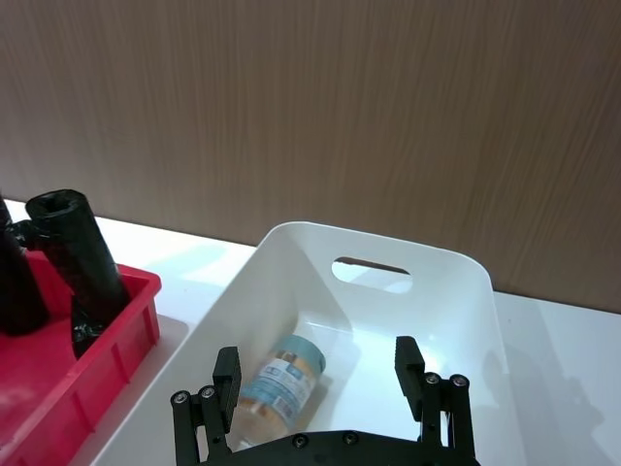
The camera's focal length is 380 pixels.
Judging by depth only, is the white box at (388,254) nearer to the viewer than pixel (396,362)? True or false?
False

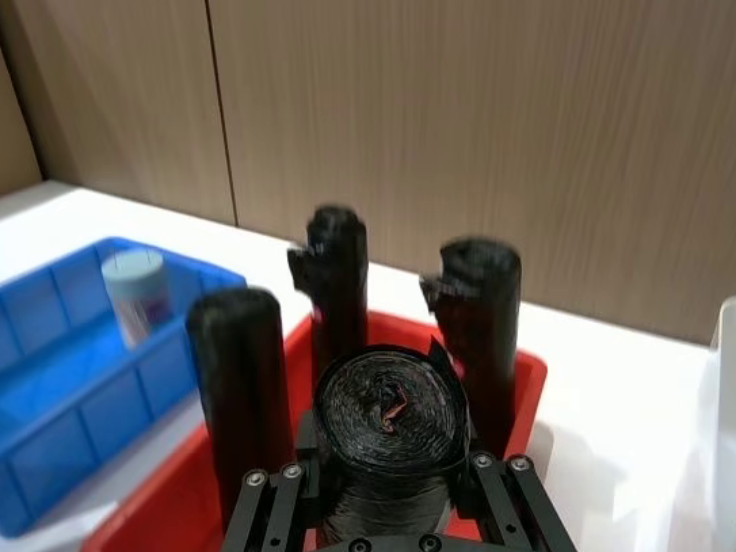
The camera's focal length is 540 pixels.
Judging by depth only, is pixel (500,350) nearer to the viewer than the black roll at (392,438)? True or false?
False

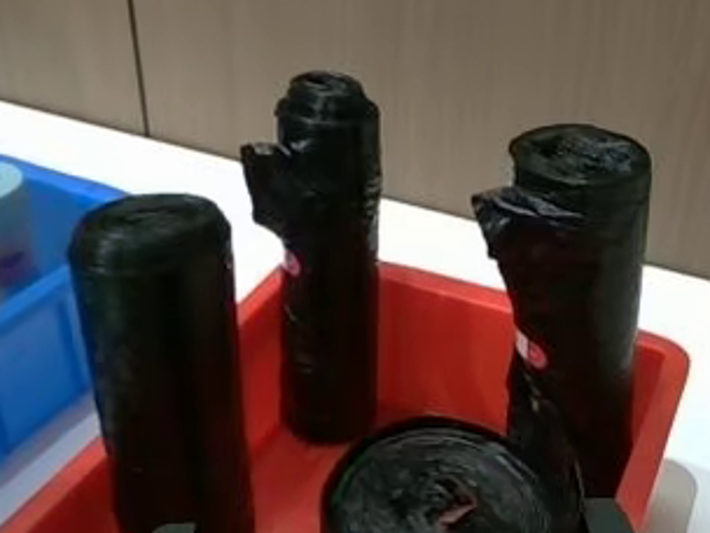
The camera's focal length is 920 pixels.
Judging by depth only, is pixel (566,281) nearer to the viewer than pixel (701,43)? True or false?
True

